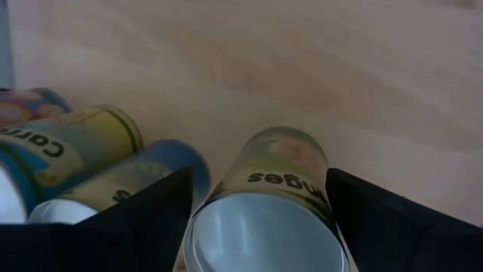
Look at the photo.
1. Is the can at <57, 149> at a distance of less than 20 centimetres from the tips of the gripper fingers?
Yes
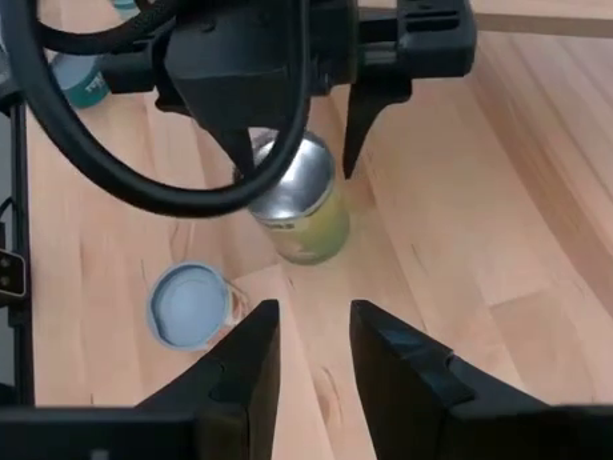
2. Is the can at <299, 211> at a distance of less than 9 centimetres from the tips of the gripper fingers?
No
